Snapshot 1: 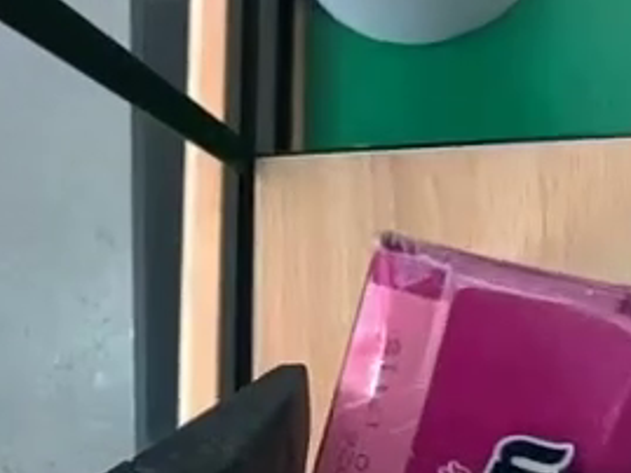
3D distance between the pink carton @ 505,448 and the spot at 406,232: 0.136 metres
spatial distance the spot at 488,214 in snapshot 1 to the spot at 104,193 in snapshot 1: 1.105 metres
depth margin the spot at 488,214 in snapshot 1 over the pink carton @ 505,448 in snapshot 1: 0.127 metres
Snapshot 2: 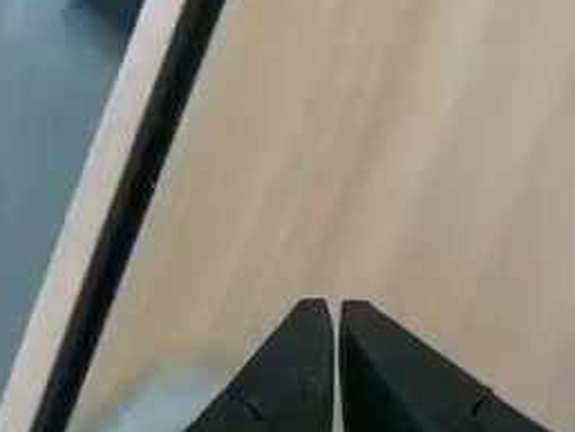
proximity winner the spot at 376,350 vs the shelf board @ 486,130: the spot at 376,350
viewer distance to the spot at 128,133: 0.281 metres
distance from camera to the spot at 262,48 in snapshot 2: 0.250 metres
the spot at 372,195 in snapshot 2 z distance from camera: 0.248 metres
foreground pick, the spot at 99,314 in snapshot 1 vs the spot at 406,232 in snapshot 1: the spot at 406,232 in snapshot 1
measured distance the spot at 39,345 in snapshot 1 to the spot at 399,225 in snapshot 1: 1.133 metres
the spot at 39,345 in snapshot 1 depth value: 1.246 metres
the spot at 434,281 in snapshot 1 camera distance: 0.093 metres
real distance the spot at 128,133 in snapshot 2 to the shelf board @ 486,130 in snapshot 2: 0.134 metres
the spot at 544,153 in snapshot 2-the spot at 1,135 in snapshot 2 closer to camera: the spot at 544,153 in snapshot 2
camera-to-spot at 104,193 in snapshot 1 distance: 1.252 metres
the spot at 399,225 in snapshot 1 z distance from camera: 0.222 metres
